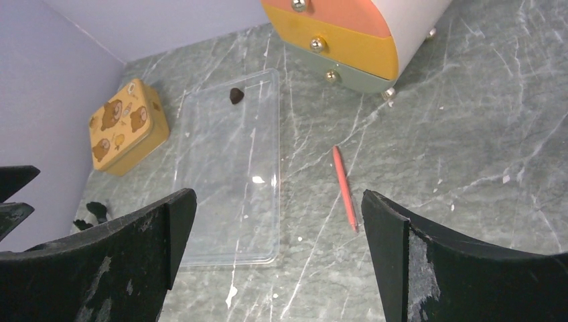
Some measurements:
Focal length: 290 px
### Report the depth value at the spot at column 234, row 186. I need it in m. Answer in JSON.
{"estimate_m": 0.557}

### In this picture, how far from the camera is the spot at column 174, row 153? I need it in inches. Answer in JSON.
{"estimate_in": 25.9}

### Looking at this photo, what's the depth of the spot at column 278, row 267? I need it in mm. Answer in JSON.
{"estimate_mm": 467}

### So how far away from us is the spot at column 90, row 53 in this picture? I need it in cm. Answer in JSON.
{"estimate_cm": 81.0}

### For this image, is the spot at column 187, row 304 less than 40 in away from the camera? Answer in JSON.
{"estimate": true}

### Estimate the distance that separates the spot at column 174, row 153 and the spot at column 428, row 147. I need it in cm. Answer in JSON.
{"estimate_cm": 52.0}

